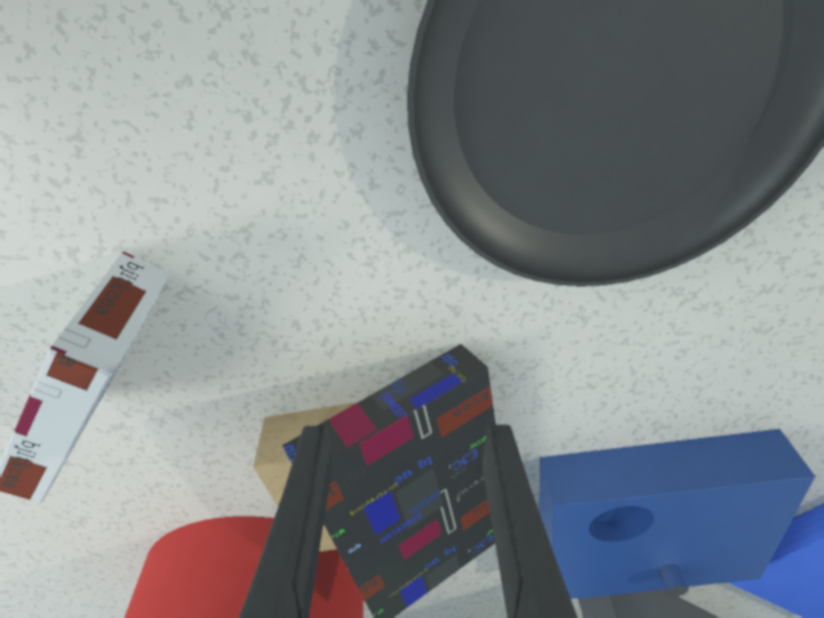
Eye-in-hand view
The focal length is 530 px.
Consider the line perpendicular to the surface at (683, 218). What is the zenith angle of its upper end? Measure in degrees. 29
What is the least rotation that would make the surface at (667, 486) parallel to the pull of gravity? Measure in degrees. 1
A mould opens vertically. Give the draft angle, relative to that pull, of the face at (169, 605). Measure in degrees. 0
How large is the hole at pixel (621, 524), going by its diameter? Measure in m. 0.03
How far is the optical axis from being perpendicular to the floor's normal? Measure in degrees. 53
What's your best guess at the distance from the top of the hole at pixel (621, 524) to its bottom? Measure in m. 0.01
